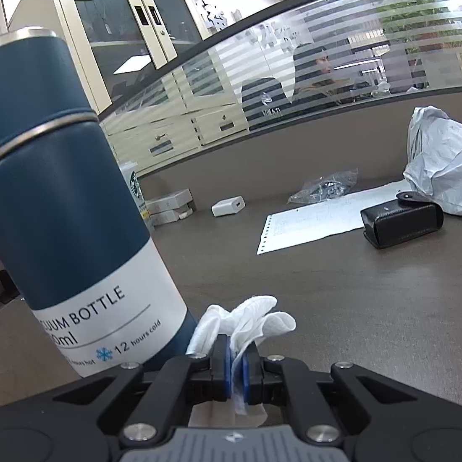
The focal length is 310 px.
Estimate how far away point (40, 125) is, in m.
0.083
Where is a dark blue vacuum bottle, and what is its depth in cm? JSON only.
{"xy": [60, 206], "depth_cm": 9.4}
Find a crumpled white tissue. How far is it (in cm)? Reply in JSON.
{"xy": [250, 318], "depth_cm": 12.6}
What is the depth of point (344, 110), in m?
0.441
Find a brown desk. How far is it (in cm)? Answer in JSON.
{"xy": [396, 315], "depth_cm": 19.2}
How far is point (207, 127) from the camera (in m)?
0.605
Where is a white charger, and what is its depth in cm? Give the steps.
Pixel: (227, 206)
Edge pixels: (212, 211), (244, 203)
Span in the image = sqrt((244 - 212)^2 + (211 - 203)^2) = 33 px
Real span: about 6.4 cm
Depth = focal length * real span / span in the image = 310 * 6.4 / 33 = 60.1 cm
